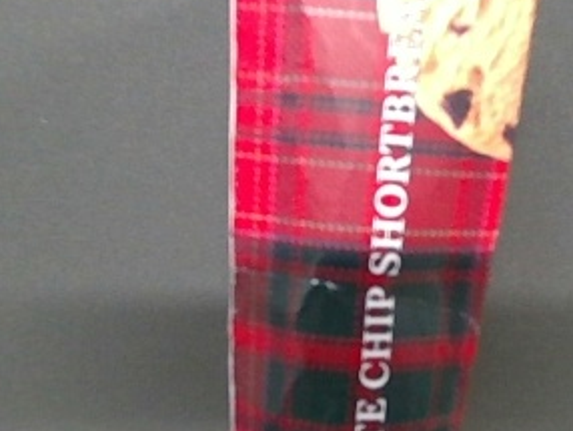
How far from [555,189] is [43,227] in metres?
0.127

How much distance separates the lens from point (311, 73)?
102 mm

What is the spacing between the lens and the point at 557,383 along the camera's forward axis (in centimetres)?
19.8

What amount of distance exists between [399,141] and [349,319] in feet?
0.081

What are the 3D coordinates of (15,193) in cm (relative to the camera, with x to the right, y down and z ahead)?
(-6.6, -0.5, 19.7)

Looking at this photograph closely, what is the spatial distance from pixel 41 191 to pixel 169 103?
0.039 metres

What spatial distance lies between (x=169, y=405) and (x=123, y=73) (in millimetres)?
85

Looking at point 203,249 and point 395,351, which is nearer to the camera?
point 395,351

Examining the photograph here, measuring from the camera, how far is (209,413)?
0.205 meters

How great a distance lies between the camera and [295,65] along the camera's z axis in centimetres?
10.2

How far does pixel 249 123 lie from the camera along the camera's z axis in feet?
0.353

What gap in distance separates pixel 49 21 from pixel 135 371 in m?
0.088

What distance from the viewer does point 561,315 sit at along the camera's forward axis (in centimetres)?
19.4

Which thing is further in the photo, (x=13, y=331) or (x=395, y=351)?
(x=13, y=331)

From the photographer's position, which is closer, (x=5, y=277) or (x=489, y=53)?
(x=489, y=53)

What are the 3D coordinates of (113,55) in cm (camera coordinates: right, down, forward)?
(-4.0, -3.7, 18.9)

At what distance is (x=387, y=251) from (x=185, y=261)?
0.334ft

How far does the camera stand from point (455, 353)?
10.9 centimetres

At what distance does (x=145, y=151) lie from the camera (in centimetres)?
19.3

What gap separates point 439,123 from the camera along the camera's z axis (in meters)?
0.101

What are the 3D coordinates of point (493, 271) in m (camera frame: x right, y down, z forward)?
(0.053, 0.014, 0.193)
